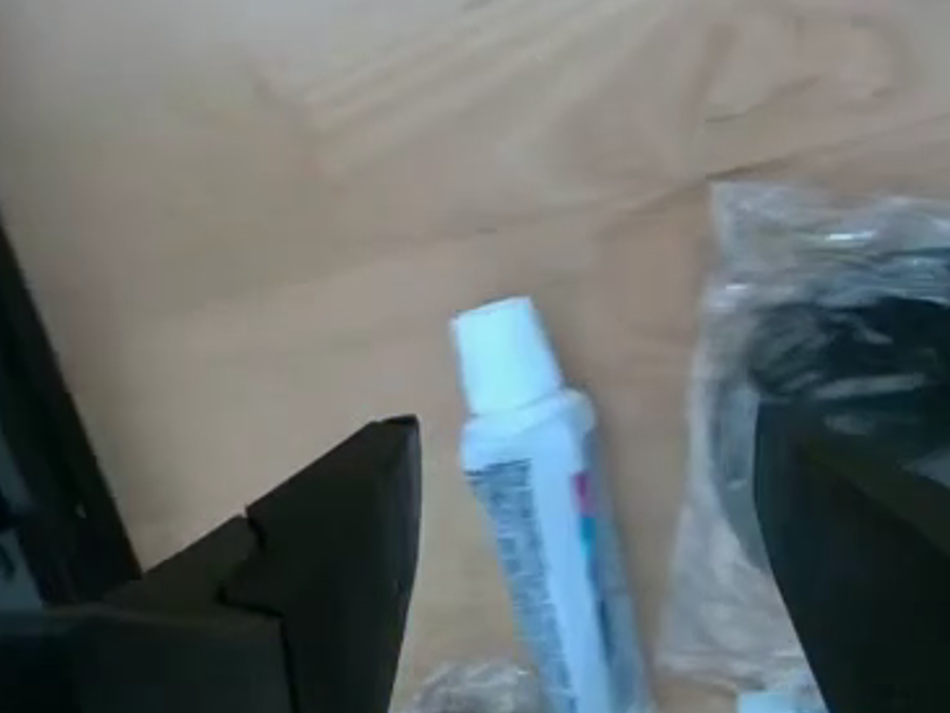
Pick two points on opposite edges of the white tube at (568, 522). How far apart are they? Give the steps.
Physical size: about 2.4 cm
Edge pixels: (493, 538), (612, 513)
Size in the image = sqrt((612 - 493)^2 + (538 - 513)^2) = 122 px
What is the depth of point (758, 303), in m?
0.151
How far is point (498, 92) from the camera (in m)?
0.154
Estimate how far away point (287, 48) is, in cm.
16.3
